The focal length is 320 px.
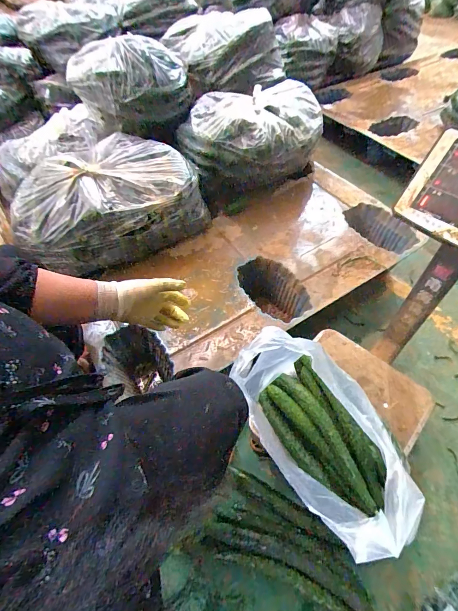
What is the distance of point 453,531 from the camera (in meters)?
0.667

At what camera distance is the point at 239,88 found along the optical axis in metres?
1.104

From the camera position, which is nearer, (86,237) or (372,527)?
(372,527)

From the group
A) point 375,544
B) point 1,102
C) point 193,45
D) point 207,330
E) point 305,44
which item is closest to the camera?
point 375,544

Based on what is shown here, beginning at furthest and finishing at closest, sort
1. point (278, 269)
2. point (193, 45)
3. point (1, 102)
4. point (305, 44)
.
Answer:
point (305, 44) > point (1, 102) > point (193, 45) > point (278, 269)

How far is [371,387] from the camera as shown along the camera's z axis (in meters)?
0.762

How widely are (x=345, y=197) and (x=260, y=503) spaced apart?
3.199 feet

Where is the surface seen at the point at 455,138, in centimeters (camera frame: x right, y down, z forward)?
(36.3, -26.9, 52.2)

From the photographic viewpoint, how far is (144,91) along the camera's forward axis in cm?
96.6

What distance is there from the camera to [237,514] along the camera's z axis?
0.700 m

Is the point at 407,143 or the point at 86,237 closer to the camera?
the point at 86,237

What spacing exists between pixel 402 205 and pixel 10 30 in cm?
162.2

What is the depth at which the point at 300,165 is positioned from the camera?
3.859 ft

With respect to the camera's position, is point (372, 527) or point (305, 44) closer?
point (372, 527)

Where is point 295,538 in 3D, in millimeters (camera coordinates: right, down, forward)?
(137, 478, 665)

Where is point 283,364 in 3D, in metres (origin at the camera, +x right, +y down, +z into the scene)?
(0.121, 0.129, 0.714)

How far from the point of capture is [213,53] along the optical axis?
1.075 m

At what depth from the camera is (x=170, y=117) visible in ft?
3.367

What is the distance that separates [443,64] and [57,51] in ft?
6.274

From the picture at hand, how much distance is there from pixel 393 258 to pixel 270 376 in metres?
0.528

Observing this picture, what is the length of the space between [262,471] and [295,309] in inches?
17.62

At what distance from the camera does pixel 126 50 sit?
38.13 inches

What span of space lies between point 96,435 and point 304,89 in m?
1.237
